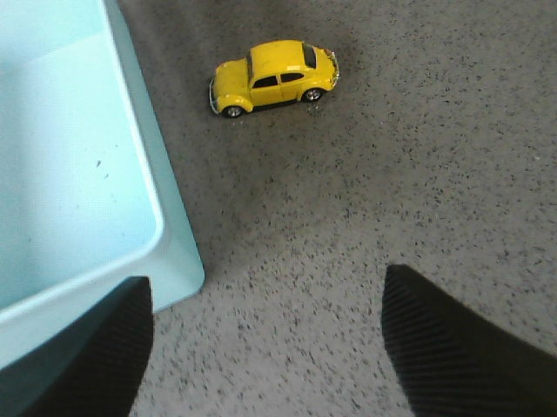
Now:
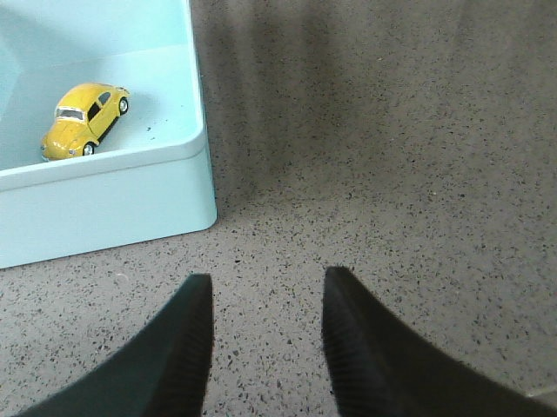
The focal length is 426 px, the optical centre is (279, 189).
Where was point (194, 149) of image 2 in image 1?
[160, 252]
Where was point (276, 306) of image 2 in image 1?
[296, 378]
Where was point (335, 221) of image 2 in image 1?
[337, 250]
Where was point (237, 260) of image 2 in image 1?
[240, 325]
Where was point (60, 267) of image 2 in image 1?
hidden
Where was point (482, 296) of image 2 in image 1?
[516, 320]
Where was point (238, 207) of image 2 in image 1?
[225, 252]
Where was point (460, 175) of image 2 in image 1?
[467, 161]
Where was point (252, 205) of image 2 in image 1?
[241, 246]
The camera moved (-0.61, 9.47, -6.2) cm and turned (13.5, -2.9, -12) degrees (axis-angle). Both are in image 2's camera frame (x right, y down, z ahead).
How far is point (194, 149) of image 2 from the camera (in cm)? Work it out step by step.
Same point in image 1: (160, 252)
Lens distortion: small
Without the rotation = (160, 252) rotated by (-13.5, 2.9, 12) degrees = (155, 332)
Shift in y = 332 - 149 = 183 px
Pixels from centre = 332 - 189 = 143 px
Depth = (focal length × move down - pixels from centre × move ahead) / shift = (426 × 9.47 - 143 × (-6.2)) / 183 = (4034.22 - (-886.6)) / 183 = 4920.82 / 183 = 26.9 cm
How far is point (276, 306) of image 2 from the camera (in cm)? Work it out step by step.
Same point in image 1: (296, 378)
Lens distortion: small
Without the rotation = (296, 378) rotated by (-13.5, 2.9, 12) degrees = (264, 516)
Shift in y = 516 - 306 = 210 px
Pixels from centre = 516 - 189 = 327 px
Depth = (focal length × move down - pixels from centre × move ahead) / shift = (426 × 9.47 - 327 × (-6.2)) / 210 = (4034.22 - (-2027.4)) / 210 = 6061.62 / 210 = 28.9 cm
